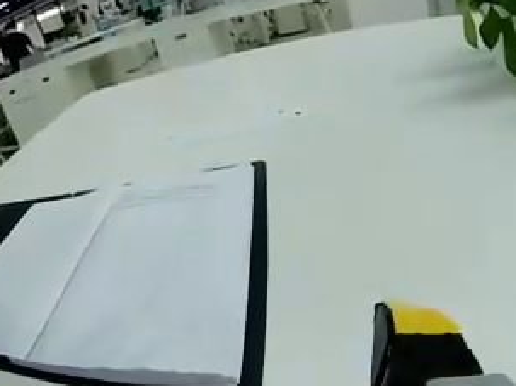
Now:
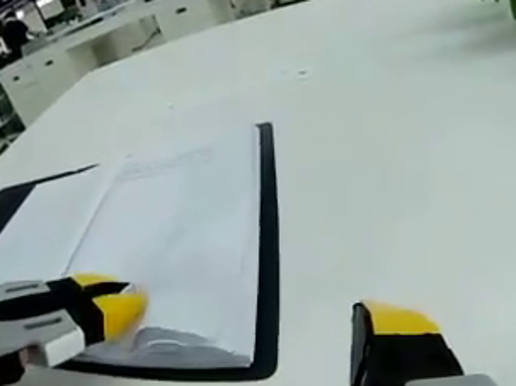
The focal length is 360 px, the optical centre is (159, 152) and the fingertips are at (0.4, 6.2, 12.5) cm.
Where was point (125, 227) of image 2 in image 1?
[121, 253]
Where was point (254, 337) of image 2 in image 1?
[241, 361]
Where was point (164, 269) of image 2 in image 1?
[157, 295]
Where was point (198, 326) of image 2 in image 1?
[187, 349]
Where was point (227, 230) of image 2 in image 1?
[219, 262]
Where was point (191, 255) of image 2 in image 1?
[184, 284]
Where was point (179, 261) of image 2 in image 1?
[172, 288]
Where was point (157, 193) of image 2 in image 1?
[153, 222]
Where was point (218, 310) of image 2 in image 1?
[208, 335]
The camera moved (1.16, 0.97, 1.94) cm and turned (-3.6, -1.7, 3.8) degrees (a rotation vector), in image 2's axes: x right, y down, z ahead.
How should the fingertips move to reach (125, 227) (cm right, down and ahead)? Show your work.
Match in image 1: (121, 253)
Lens distortion: small
With the camera's turn undone = (121, 253) rotated by (3.6, 1.7, -3.8) degrees = (138, 231)
Disparity in x = 138 - 125 = 13 px
Pixels from centre = 138 - 159 = -21 px
Depth = (focal length * move right - pixels from centre * move ahead) / disparity = (360 * 1.16 - (-21) * 1.94) / 13 = (417.6 - (-40.74)) / 13 = 458.34 / 13 = 35.3 cm
Right of the camera ≈ -3.4 cm
Down from the camera ≈ 7.5 cm
Offset = (right, down, depth) - fingertips = (-3.4, 7.5, 35.3) - (0.4, 6.2, 12.5) = (-3.8, 1.3, 22.8) cm
If I closed now, would that point be between the fingertips? no
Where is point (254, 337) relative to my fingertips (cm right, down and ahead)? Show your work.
Match in image 1: (241, 361)
Lens distortion: too large to triangulate
Depth by eye ≈ 20.1 cm
Right of the camera ≈ 6.0 cm
Down from the camera ≈ 11.8 cm
Offset = (right, down, depth) - fingertips = (6.0, 11.8, 20.1) - (0.4, 6.2, 12.5) = (5.6, 5.6, 7.6) cm
If I closed now, would that point be between the fingertips? no
